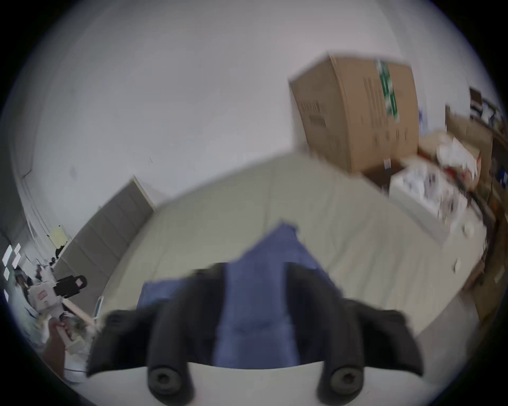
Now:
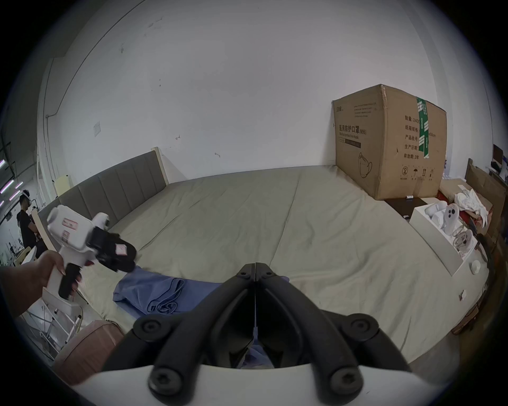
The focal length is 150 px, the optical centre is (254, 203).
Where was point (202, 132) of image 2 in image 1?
[169, 149]
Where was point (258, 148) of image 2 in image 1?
[226, 149]
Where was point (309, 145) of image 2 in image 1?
[276, 131]
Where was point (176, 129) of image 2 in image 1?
[144, 154]
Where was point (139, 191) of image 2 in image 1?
[130, 225]
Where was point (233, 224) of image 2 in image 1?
[218, 239]
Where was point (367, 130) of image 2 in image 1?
[327, 105]
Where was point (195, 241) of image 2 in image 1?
[190, 264]
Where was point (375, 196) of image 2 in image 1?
[349, 170]
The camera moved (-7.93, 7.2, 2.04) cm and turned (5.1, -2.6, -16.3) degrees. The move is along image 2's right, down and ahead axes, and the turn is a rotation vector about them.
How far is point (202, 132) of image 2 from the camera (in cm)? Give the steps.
Same point in image 1: (169, 149)
Lens distortion: too large to triangulate
Depth ≈ 107.4 cm
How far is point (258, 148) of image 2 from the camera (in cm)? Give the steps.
Same point in image 1: (226, 149)
Lens distortion: small
Without the rotation = (226, 149) rotated by (-5.1, 2.6, 16.3) degrees = (247, 159)
Disparity in x = 247 − 258 = -11 px
Pixels from centre = 247 − 254 = -7 px
Depth = (focal length × move right − pixels from centre × move ahead) ÷ disparity = (150 × (-7.93) − (-7) × 2.04) ÷ (-11) = (-1189.5 − (-14.28)) ÷ (-11) = -1175.22 ÷ (-11) = 106.8 cm
